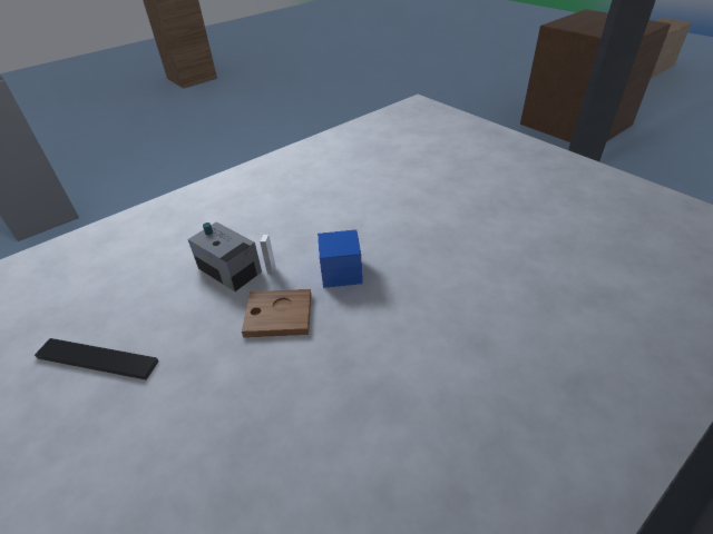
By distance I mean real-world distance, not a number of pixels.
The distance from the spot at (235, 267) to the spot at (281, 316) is 11 cm.
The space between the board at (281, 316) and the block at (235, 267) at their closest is 3 cm.
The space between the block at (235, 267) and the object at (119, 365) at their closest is 15 cm.
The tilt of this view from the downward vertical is 48 deg.
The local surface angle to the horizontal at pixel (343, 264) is 90 deg.
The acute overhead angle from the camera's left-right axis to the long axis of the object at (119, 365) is 13 deg.
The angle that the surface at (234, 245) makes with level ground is 0 deg.
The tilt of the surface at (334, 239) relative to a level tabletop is 0 deg.
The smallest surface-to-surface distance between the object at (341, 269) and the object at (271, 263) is 7 cm.
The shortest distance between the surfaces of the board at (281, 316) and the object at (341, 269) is 2 cm.
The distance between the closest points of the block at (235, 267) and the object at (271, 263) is 1 cm.
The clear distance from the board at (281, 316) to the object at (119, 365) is 11 cm.
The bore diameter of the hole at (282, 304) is 3 cm.
